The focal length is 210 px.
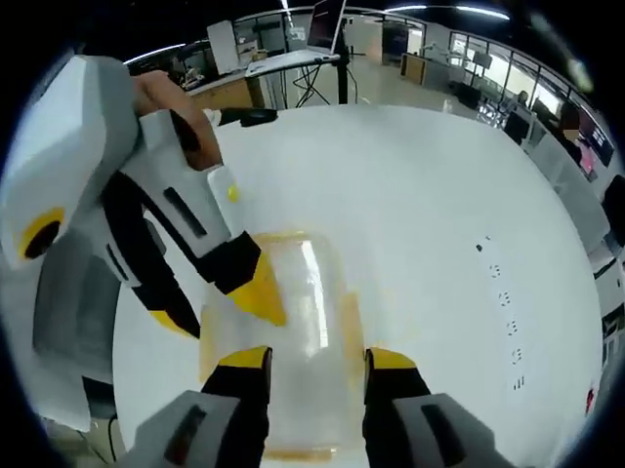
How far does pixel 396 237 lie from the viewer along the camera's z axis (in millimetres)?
242

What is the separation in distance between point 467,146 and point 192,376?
0.69 m

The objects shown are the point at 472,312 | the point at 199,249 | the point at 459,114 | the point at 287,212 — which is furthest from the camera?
the point at 459,114

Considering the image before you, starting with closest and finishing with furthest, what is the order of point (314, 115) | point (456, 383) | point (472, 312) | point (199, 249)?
point (199, 249) → point (456, 383) → point (472, 312) → point (314, 115)

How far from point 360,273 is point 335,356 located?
94 mm

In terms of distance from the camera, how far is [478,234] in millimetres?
235

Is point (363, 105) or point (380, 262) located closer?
point (380, 262)

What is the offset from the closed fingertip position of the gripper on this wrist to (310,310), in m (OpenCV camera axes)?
(-0.015, 0.008, 0.080)

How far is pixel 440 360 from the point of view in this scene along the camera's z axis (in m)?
0.16

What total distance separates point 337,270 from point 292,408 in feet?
0.51

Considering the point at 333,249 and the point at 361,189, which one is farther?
the point at 361,189

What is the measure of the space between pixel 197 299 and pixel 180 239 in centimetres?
17.7

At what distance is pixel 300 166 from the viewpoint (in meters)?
0.32

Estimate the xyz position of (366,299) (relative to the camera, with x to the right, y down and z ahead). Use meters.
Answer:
(0.056, 0.053, 0.207)

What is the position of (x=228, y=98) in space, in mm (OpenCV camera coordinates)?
(-673, -1193, 1196)

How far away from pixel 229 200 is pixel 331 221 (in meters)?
0.19

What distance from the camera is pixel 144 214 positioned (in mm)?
323

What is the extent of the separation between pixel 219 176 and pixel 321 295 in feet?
0.55

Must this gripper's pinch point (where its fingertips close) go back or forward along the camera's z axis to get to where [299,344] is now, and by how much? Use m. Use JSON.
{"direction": "forward", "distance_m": 0.062}

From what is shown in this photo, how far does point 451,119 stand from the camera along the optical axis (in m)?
0.45

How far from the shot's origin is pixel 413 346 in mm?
176

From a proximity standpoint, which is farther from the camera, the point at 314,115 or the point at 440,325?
the point at 314,115

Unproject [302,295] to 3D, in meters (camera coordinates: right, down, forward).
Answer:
(-0.012, 0.049, 0.216)

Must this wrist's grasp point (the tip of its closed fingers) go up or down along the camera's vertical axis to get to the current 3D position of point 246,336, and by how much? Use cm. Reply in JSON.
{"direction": "down", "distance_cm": 3.7}

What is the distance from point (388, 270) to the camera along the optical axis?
22.2cm

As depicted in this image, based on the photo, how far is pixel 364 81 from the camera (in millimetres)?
2794

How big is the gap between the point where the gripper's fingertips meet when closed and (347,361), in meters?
0.08
